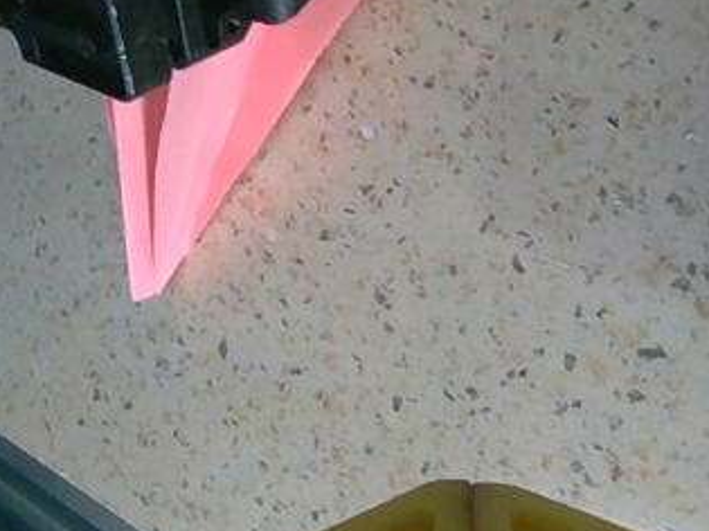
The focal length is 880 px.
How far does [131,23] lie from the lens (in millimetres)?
153

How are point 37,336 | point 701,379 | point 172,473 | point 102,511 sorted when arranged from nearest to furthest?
1. point 701,379
2. point 172,473
3. point 102,511
4. point 37,336

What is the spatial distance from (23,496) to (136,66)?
0.707 feet

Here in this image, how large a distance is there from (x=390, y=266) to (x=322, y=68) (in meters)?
0.054

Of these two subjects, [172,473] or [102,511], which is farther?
[102,511]

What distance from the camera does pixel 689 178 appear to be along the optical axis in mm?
158

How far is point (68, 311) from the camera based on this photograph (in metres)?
0.301

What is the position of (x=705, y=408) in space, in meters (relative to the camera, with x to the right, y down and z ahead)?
(0.064, 0.026, 0.157)

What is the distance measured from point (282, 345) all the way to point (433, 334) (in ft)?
0.161

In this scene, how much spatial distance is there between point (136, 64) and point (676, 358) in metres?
0.111

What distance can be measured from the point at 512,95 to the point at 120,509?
17.9 centimetres

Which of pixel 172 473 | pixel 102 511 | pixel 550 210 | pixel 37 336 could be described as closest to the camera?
pixel 550 210

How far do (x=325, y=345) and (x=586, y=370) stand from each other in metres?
0.072

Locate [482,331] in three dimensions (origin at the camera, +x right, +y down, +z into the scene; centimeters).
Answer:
(2.8, 1.4, 19.1)

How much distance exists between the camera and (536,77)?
0.589 feet

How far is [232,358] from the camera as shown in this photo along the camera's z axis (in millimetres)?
247

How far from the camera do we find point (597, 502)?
173mm

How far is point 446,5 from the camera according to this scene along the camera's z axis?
0.641ft

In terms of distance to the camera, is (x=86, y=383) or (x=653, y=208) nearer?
(x=653, y=208)

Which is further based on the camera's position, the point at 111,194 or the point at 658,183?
the point at 111,194

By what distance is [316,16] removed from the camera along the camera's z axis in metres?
0.209

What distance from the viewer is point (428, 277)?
0.656ft

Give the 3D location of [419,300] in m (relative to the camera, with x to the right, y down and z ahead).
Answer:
(0.015, 0.008, 0.202)
